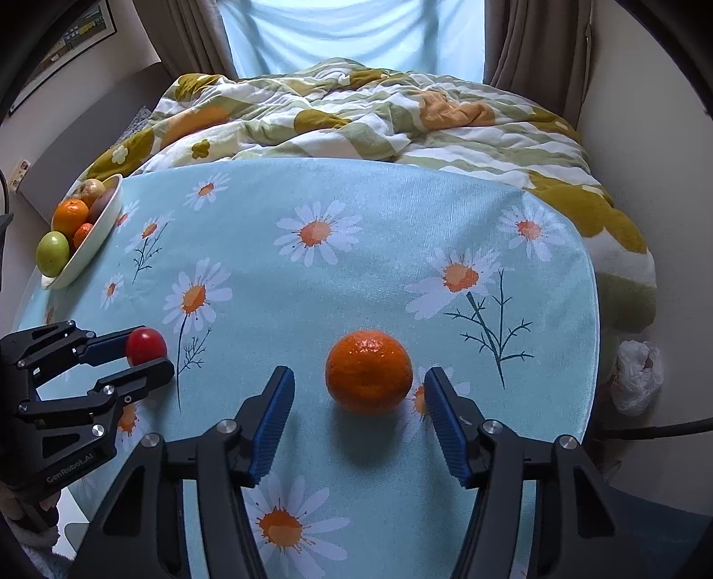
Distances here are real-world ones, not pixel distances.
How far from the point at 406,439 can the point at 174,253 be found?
220 mm

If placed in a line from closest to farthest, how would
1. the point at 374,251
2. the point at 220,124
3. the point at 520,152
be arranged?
the point at 374,251 → the point at 520,152 → the point at 220,124

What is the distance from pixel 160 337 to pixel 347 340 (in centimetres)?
12.3

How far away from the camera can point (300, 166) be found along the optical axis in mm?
221

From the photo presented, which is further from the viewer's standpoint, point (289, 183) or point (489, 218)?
point (289, 183)

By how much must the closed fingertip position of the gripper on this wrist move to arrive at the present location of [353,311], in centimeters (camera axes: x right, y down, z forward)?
(-0.3, -3.3, 2.1)

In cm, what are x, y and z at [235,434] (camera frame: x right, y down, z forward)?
(-3.7, 3.9, 7.0)

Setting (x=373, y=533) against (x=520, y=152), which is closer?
(x=373, y=533)

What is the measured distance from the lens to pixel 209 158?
599mm

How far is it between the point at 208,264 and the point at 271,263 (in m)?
0.054

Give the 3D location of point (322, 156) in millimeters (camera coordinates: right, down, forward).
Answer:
(-62, -263, 435)

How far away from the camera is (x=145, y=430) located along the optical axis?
0.126 meters

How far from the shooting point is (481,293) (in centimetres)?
14.7

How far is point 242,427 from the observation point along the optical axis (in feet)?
0.244

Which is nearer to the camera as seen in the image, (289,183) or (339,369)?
(339,369)

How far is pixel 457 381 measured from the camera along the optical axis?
12.6 centimetres

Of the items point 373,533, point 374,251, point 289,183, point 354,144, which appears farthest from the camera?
point 354,144

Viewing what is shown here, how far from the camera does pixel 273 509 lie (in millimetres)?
104

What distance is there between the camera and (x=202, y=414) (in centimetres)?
13.0

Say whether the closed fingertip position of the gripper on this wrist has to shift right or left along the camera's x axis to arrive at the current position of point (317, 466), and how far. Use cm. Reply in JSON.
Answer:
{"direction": "left", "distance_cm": 2.0}

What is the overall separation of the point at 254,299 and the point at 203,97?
0.988 meters

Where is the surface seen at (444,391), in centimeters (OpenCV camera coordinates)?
(3.3, 3.2, 9.5)

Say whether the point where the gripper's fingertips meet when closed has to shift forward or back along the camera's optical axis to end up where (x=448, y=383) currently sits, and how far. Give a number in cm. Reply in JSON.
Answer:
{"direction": "back", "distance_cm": 3.0}

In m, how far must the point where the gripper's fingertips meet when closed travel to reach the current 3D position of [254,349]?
0.062

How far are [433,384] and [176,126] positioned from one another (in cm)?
103.4

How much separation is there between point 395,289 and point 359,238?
1.76 inches

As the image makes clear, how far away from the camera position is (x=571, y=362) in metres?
0.103
